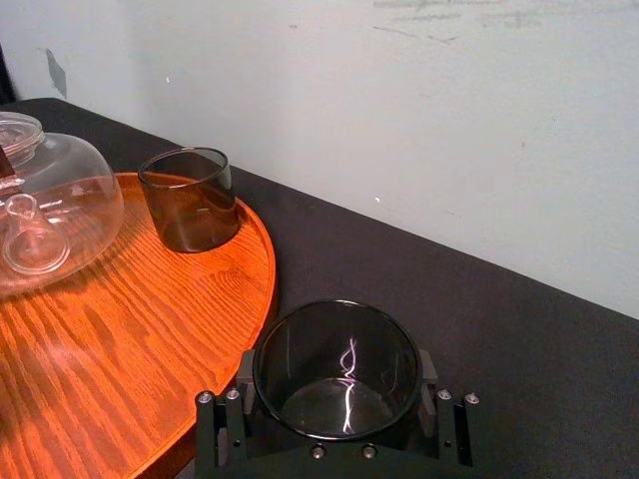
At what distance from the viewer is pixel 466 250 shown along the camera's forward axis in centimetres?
33.5

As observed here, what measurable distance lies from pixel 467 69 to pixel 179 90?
0.368 metres

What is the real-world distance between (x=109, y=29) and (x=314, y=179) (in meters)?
0.383

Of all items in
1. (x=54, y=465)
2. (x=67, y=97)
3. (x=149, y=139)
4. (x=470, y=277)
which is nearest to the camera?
(x=54, y=465)

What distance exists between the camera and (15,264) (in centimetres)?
26.0

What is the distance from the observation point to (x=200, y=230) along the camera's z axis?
323mm

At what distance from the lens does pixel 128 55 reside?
0.532m

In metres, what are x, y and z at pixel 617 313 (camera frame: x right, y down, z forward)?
(0.203, 0.047, 0.267)

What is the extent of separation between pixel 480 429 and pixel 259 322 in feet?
0.505

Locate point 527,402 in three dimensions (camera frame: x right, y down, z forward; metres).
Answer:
(0.114, 0.087, 0.216)

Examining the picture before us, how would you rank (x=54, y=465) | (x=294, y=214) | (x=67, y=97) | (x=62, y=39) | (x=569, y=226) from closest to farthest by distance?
(x=54, y=465) < (x=569, y=226) < (x=294, y=214) < (x=62, y=39) < (x=67, y=97)

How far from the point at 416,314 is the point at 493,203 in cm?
10.8

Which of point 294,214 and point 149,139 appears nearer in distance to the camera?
point 294,214

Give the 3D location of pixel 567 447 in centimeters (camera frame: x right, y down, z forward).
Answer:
(12.3, 10.1, 19.5)

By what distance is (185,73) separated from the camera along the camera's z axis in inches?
18.48

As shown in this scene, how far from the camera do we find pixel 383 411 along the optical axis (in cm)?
18.7

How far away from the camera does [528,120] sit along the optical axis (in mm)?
259

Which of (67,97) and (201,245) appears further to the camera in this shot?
(67,97)

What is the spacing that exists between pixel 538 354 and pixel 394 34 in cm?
24.2

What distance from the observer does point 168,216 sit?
31.4 centimetres

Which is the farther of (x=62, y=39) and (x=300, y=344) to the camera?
(x=62, y=39)

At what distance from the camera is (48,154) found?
28.7 centimetres

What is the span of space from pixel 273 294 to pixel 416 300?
0.103 metres
